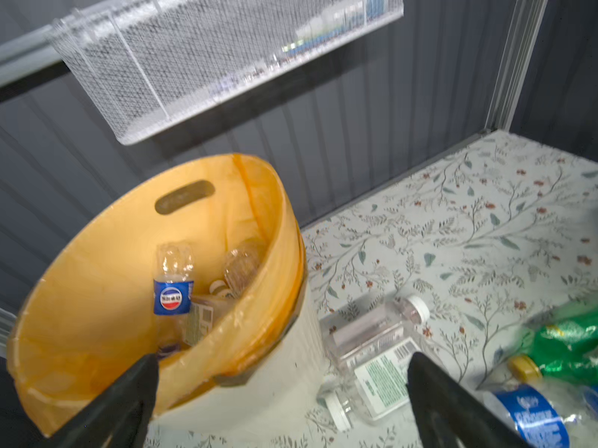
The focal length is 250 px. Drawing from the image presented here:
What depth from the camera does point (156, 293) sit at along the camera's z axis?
32.1 centimetres

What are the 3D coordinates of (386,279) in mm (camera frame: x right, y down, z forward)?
(159, 96, 478)

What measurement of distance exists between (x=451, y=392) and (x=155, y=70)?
0.343m

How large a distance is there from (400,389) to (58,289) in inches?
16.07

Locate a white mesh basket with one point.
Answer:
[194, 65]

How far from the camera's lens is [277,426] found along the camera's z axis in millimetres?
314

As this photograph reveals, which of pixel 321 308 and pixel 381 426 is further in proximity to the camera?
pixel 321 308

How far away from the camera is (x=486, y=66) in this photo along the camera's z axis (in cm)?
60.6

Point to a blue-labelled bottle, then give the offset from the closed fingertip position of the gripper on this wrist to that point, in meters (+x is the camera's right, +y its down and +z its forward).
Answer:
(532, 414), offset (0.242, 0.131, 0.179)

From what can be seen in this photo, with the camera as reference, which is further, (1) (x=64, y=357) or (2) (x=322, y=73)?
(2) (x=322, y=73)

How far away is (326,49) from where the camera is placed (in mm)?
314

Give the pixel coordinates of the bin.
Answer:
[77,310]

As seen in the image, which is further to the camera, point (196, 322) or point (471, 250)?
point (471, 250)

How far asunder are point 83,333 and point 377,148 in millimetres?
612

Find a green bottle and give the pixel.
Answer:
(582, 345)

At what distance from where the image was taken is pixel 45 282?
236 millimetres

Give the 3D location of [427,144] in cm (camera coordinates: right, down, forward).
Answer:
(32.4, -19.1, 66.8)

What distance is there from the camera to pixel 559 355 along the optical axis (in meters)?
0.324

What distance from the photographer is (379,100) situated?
1.768ft

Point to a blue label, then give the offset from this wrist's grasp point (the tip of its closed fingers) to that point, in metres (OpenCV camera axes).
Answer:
[173,286], offset (-0.161, 0.028, 0.228)

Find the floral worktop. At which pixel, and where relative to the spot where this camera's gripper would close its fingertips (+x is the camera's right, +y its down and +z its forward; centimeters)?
[466, 217], offset (33.5, -6.3, 42.9)

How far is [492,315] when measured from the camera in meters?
0.400

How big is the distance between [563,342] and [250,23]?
526mm
